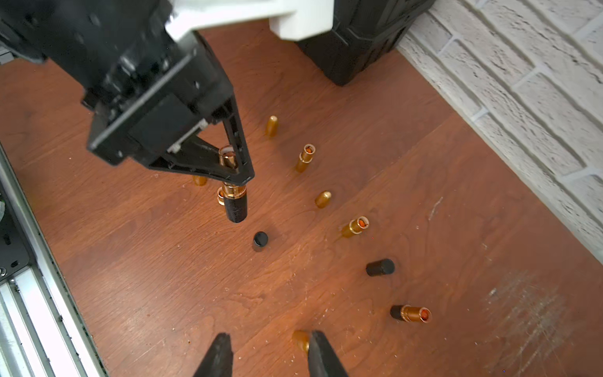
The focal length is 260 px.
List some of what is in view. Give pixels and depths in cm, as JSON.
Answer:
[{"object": "black-base lipstick", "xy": [411, 312], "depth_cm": 35.6}]

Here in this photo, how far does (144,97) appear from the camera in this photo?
0.385 feet

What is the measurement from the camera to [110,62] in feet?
0.371

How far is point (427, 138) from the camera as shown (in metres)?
0.524

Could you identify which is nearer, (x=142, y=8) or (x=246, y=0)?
(x=142, y=8)

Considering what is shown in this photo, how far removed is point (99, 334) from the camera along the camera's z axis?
305 millimetres

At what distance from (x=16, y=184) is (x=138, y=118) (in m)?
0.411

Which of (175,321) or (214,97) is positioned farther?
(175,321)

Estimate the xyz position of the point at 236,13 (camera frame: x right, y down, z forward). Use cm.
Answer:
(-3.4, -8.3, 13.5)

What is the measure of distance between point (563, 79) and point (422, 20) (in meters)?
0.249

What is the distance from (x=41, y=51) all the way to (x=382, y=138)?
475 mm

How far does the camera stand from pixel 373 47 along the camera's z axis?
466 millimetres

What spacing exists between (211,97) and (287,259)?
0.980ft

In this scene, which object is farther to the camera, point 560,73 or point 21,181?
point 560,73

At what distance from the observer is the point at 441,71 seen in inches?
22.98

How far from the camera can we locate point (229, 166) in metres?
0.196

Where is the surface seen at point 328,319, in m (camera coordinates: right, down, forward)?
(0.036, 0.175, 0.375)

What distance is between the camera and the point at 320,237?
413mm
